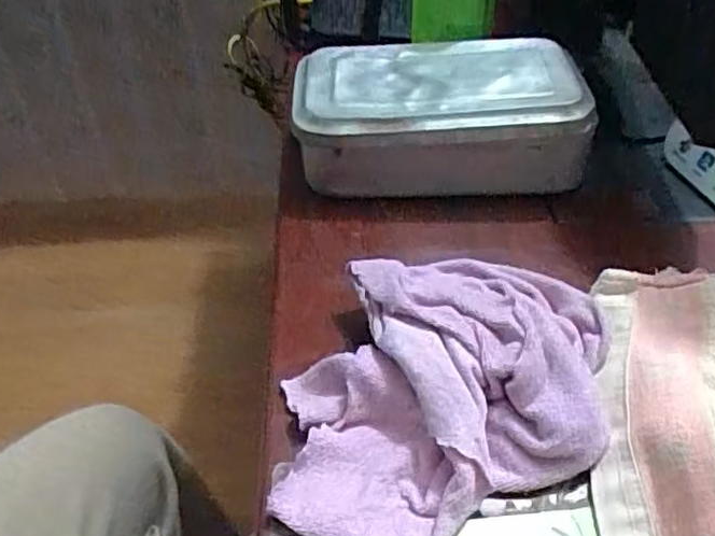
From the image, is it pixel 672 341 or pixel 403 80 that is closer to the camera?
pixel 672 341

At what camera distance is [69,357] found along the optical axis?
1.338m

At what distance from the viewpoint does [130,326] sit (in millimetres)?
1389

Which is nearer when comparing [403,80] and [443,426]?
[443,426]

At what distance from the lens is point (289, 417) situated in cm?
34.4

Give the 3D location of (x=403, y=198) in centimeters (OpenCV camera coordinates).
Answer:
(3.3, -4.7, 47.6)

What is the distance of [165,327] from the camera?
1.386 meters

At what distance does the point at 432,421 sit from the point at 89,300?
49.04 inches

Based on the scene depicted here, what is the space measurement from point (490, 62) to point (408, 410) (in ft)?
0.889

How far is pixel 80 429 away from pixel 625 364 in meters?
0.485

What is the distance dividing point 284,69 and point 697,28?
1.453 feet

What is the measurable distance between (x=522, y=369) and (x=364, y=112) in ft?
0.697

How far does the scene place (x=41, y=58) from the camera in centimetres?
122.8

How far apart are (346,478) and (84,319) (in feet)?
3.938

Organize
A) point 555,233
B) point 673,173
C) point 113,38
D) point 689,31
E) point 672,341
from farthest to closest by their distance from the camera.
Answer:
point 113,38 → point 689,31 → point 673,173 → point 555,233 → point 672,341

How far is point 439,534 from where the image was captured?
28.5cm

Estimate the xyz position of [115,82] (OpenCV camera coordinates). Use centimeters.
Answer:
(-39.7, -30.6, 122.7)

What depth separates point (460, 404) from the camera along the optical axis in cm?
30.4

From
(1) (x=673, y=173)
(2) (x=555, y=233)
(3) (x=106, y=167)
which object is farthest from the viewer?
(3) (x=106, y=167)

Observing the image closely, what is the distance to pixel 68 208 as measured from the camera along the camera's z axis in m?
1.448

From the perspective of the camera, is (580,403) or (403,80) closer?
(580,403)

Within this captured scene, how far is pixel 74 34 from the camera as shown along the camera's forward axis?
1.184 metres

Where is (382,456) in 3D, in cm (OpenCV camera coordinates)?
(1.3, 9.0, 31.8)
